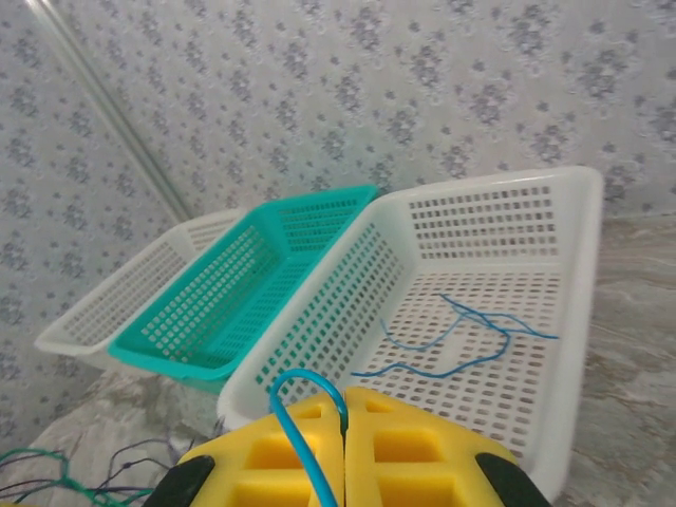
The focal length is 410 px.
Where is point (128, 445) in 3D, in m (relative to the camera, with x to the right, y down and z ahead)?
(-0.266, 0.241, 0.514)

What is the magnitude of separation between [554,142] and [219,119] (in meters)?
0.52

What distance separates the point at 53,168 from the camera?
28.12 inches

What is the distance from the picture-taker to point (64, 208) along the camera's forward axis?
2.380 feet

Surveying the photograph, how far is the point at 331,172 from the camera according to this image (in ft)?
2.17

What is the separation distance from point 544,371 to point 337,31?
0.45 m

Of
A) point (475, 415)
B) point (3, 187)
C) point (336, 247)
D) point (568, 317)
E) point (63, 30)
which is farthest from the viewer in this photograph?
point (63, 30)

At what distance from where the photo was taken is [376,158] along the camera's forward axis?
0.61m

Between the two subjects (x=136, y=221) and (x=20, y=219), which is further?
(x=136, y=221)

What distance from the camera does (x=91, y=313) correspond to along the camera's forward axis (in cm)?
73.1

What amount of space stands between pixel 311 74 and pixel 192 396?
46.3 cm

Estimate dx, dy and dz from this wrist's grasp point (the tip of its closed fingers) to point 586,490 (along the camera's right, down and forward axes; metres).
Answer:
(0.166, 0.124, 0.182)

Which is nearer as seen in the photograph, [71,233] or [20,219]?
[20,219]

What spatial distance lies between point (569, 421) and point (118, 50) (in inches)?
32.70

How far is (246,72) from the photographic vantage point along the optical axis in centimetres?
61.6

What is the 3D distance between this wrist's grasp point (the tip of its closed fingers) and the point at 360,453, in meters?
0.03

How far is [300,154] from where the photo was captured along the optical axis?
0.67 meters

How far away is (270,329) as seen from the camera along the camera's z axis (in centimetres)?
39.4

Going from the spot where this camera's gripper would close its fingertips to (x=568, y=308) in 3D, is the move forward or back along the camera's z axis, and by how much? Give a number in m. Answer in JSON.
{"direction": "forward", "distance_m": 0.181}

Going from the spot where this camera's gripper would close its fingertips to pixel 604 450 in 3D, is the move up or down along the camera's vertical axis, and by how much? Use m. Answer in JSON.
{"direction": "down", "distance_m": 0.104}

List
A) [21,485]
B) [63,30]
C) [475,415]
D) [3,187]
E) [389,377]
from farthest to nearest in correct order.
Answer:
[63,30]
[3,187]
[21,485]
[389,377]
[475,415]

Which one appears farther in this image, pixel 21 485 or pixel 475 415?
pixel 21 485

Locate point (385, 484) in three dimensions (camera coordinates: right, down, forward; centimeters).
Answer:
(0.6, 3.3, 5.8)

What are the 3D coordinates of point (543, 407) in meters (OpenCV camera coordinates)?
(0.162, 0.122, 0.325)

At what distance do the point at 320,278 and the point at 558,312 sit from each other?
0.24 meters

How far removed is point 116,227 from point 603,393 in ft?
2.67

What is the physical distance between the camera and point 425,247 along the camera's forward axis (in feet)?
1.75
